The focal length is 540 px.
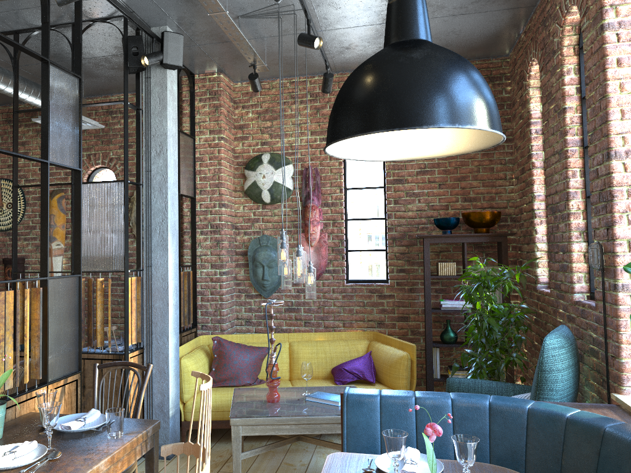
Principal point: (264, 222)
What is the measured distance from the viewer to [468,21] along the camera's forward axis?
14.0 ft

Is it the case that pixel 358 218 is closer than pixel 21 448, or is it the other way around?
pixel 21 448

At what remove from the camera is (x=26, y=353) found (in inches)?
114

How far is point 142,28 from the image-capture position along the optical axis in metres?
3.89

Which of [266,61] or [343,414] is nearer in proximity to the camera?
[343,414]

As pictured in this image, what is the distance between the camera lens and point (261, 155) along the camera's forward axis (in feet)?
17.9

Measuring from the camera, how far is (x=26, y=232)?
6213 millimetres

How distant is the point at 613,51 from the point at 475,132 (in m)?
1.57

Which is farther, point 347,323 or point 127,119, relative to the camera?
point 347,323

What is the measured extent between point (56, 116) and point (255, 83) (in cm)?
196

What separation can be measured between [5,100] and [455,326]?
5.41m

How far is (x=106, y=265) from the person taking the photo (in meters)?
4.00

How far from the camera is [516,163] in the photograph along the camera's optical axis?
489 centimetres

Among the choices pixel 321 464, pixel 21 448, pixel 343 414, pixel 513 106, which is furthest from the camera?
pixel 513 106

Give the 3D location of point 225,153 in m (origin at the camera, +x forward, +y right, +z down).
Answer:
(5.37, -0.38, -0.69)

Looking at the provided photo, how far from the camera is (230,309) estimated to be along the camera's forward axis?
212 inches

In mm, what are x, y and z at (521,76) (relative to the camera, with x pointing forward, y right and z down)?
(4563, 2157, -1231)

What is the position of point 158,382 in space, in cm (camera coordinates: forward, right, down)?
(411, -79, 121)

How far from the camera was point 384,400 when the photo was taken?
2.71 meters

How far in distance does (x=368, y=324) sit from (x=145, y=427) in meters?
3.08

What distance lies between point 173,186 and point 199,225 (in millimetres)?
1096

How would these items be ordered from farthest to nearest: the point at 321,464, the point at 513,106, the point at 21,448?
1. the point at 513,106
2. the point at 321,464
3. the point at 21,448

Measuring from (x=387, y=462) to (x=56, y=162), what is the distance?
93.8 inches
